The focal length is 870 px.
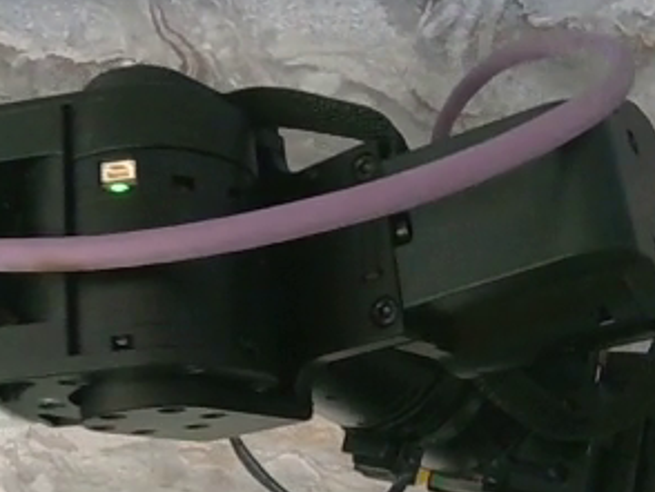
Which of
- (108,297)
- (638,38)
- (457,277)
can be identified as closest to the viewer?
(108,297)

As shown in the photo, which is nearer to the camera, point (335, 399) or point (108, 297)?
point (108, 297)

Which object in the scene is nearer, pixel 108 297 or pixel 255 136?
pixel 108 297

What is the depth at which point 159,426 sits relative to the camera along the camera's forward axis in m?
0.205

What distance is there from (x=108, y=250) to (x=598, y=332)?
0.116 m

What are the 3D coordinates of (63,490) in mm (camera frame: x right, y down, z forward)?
(-151, 141, 478)

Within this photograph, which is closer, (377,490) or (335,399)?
(335,399)

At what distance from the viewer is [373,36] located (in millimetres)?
518

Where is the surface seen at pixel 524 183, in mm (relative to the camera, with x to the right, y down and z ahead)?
(42, -13, 198)

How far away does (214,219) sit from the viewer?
0.603 feet

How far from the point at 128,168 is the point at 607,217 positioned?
3.97 inches

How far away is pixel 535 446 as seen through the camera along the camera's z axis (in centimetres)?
29.9

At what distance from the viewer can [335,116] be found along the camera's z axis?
0.802 feet

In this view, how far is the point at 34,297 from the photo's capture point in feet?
0.592

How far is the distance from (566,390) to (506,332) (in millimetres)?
78

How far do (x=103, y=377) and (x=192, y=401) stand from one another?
0.020 m

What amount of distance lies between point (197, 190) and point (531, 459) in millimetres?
167

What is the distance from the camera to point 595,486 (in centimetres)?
29.5

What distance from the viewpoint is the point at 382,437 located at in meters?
0.276

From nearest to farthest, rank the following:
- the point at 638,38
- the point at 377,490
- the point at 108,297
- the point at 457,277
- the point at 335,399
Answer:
the point at 108,297, the point at 457,277, the point at 335,399, the point at 377,490, the point at 638,38

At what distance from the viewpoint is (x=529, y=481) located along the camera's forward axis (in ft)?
0.973

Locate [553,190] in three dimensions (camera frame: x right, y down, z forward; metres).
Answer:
(0.047, -0.012, 0.194)

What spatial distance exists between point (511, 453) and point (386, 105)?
25.1cm
